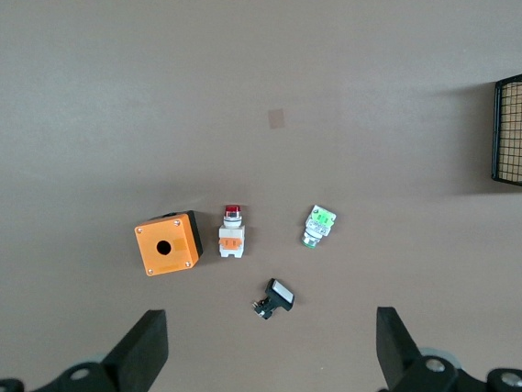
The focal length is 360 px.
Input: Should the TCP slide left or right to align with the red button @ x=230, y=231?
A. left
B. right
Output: A.
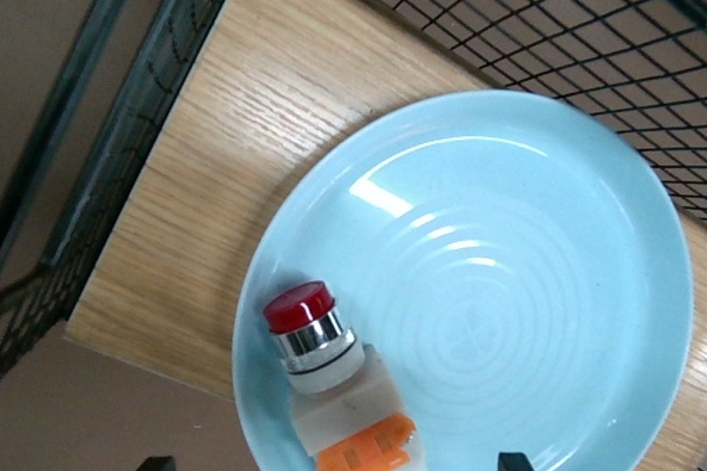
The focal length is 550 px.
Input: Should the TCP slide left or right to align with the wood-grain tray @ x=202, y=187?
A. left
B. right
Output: A.
